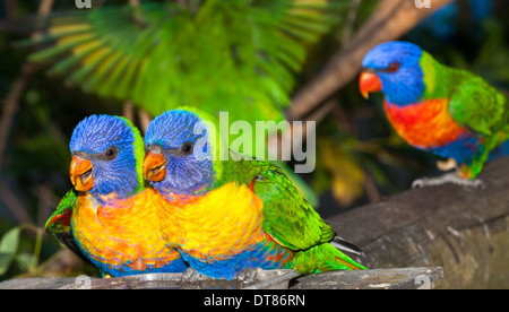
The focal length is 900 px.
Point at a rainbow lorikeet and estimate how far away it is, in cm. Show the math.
Position in the image: (232, 205)
Edges: (146, 139), (363, 268)
Size in pixels = sqrt((363 - 146)^2 + (268 - 139)^2) = 252 px
True size: about 19.0 cm
Depth = focal length * true size / size in pixels = 900 * 19.0 / 252 = 67.9 cm
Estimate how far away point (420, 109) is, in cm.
98.4
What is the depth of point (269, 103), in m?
0.991
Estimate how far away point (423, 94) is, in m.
0.982
